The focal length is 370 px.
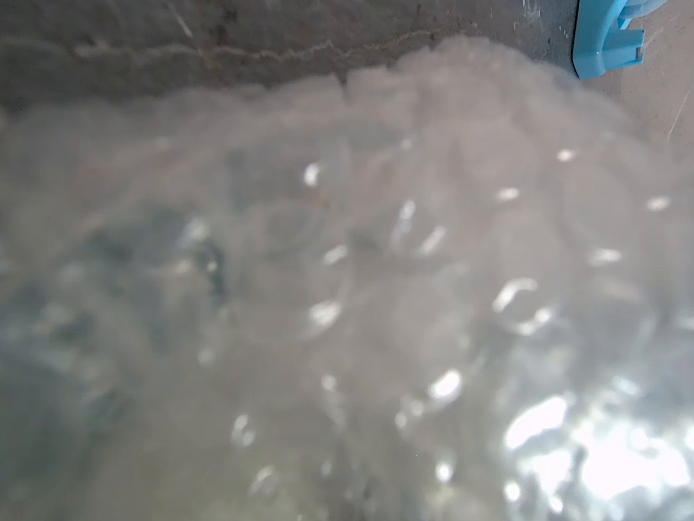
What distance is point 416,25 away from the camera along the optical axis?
99 mm

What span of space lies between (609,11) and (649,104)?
1.506 feet

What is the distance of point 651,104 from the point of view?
56.3cm

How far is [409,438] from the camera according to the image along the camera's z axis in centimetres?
5.7

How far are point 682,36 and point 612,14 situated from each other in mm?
467

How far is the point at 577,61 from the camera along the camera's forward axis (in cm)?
26.7

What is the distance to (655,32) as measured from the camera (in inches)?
21.39

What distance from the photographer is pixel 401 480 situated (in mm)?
63

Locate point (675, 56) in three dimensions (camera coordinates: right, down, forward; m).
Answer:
(0.522, -0.303, 0.535)

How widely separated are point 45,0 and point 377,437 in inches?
2.74

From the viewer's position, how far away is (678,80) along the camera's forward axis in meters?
0.538

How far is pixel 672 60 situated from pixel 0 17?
79.2 cm

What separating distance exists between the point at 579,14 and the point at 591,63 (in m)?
0.034

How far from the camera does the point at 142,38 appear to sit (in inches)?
2.17

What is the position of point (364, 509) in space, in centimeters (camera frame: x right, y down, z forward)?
(0.3, 4.0, 6.5)

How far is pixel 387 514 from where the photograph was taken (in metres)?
0.065

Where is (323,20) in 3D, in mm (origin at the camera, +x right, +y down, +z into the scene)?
(-4, -46, 75)
